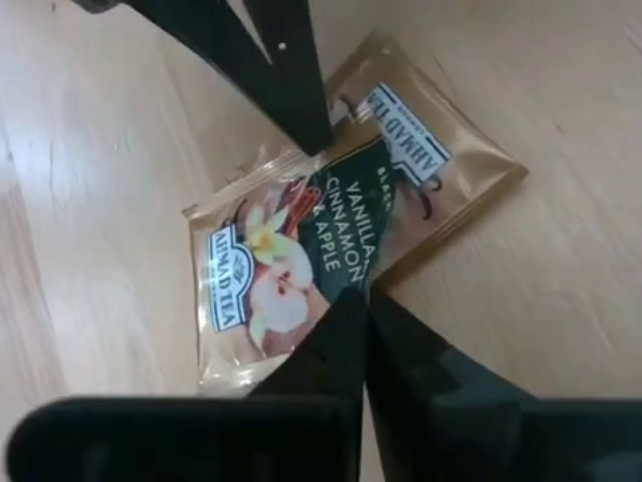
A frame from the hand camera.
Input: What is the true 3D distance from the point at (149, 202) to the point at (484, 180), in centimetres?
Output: 12.1 cm
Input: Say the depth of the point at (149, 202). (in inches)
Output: 6.6 in
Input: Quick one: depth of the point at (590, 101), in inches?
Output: 4.4 in
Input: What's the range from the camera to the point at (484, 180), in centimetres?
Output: 11.9 cm
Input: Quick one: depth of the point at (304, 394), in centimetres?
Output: 5.9 cm
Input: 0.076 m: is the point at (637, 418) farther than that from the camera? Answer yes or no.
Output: no
